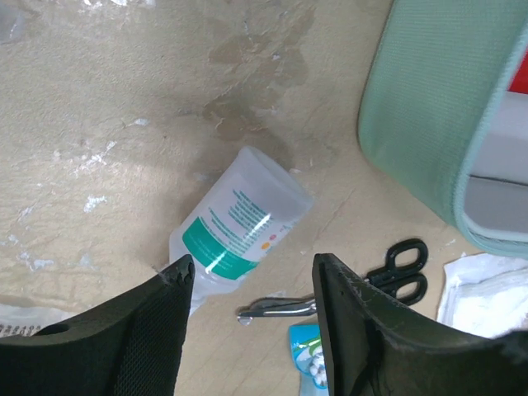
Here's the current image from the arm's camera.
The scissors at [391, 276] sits 14.7 cm from the gripper's fingertips.
